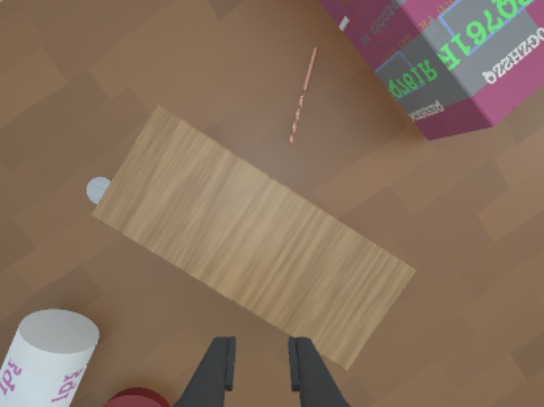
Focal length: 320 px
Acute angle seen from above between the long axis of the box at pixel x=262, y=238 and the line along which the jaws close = 33 degrees
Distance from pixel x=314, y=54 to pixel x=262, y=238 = 12.5 cm
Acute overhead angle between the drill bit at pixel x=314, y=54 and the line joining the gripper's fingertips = 75 degrees
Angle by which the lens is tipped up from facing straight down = 6 degrees
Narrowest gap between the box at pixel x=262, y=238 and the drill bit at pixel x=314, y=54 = 2.8 cm
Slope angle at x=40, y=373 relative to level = 15 degrees
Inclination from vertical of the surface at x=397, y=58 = 0 degrees
